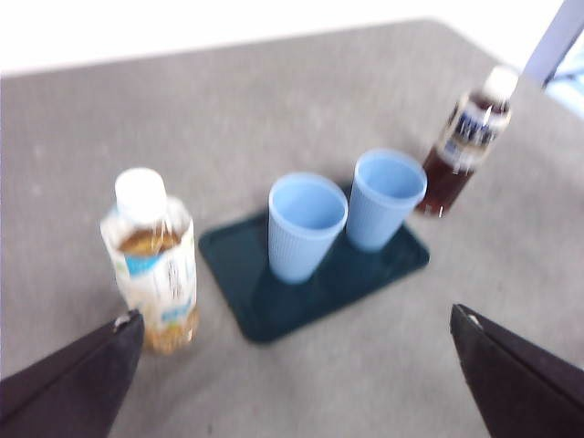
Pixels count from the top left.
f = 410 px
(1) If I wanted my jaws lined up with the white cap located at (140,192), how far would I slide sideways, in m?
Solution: Left: 0.107m
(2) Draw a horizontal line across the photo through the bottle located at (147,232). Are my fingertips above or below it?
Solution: Below
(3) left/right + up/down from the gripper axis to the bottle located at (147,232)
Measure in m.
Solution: Left: 0.110m, down: 0.042m
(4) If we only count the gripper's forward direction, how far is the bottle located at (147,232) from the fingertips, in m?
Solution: 0.172m
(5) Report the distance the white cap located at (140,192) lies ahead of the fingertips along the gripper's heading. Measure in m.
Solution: 0.162m
